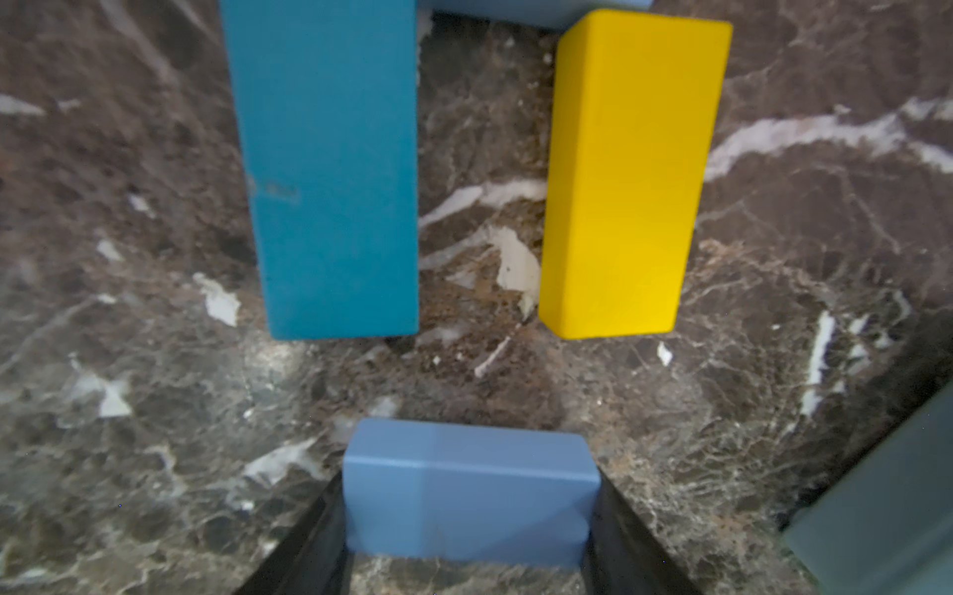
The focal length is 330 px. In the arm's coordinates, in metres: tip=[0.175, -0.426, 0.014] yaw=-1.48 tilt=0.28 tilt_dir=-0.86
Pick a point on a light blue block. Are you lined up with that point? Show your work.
Light blue block: pixel (465, 484)
Going straight down, the gripper lands at: (466, 484)
Offset right in the image ~ -0.003 m
Offset up in the image ~ 0.013 m
Image right, in the arm's axes = (cos(yaw), sin(yaw)) = (cos(-1.48), sin(-1.48)) = (0.091, -0.996)
Image up, in the arm's axes = (-sin(yaw), cos(yaw)) = (0.996, 0.091)
Move = offset right * image right + offset up * image up = -0.003 * (0.091, -0.996) + 0.013 * (0.996, 0.091) = (0.013, 0.004) m
Goal = tip + move = (0.175, -0.426) + (0.013, 0.004) = (0.188, -0.422) m
Distance to move = sqrt(0.013**2 + 0.004**2) = 0.014 m
Lined up (within 0.02 m)? 0.014 < 0.02, so yes
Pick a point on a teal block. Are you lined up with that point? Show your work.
Teal block: pixel (331, 169)
Going straight down, the gripper lands at: (466, 484)
Offset right in the image ~ -0.026 m
Offset up in the image ~ 0.080 m
Image right, in the arm's axes = (cos(yaw), sin(yaw)) = (cos(-1.48), sin(-1.48)) = (0.091, -0.996)
Image up, in the arm's axes = (-sin(yaw), cos(yaw)) = (0.996, 0.091)
Move = offset right * image right + offset up * image up = -0.026 * (0.091, -0.996) + 0.080 * (0.996, 0.091) = (0.077, 0.033) m
Goal = tip + move = (0.175, -0.426) + (0.077, 0.033) = (0.252, -0.393) m
Distance to move = sqrt(0.077**2 + 0.033**2) = 0.084 m
Lined up (within 0.02 m)? 0.084 >= 0.02, so no
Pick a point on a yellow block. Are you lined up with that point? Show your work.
Yellow block: pixel (629, 174)
Going straight down, the gripper lands at: (466, 484)
Offset right in the image ~ 0.033 m
Offset up in the image ~ 0.078 m
Image right, in the arm's axes = (cos(yaw), sin(yaw)) = (cos(-1.48), sin(-1.48)) = (0.091, -0.996)
Image up, in the arm's axes = (-sin(yaw), cos(yaw)) = (0.996, 0.091)
Move = offset right * image right + offset up * image up = 0.033 * (0.091, -0.996) + 0.078 * (0.996, 0.091) = (0.081, -0.026) m
Goal = tip + move = (0.175, -0.426) + (0.081, -0.026) = (0.256, -0.452) m
Distance to move = sqrt(0.081**2 + (-0.026)**2) = 0.085 m
Lined up (within 0.02 m)? 0.085 >= 0.02, so no
